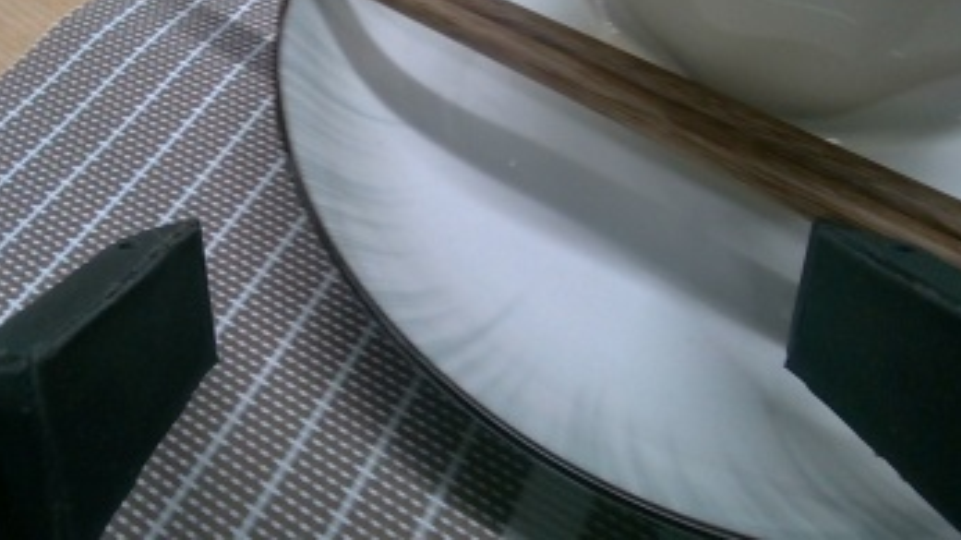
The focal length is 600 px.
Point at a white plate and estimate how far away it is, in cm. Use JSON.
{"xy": [524, 333], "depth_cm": 10.4}
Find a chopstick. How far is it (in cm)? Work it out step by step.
Pixel: (635, 90)
Edge pixels: (589, 106), (615, 48)
Size in the image = √((615 - 589)² + (106 - 48)²) = 64 px
Physical size ≈ 1.1 cm
Depth = focal length × physical size / size in the image = 600 × 1.1 / 64 = 10.3 cm
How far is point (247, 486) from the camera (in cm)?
10.2
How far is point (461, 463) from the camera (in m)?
0.10
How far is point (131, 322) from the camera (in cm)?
6.8
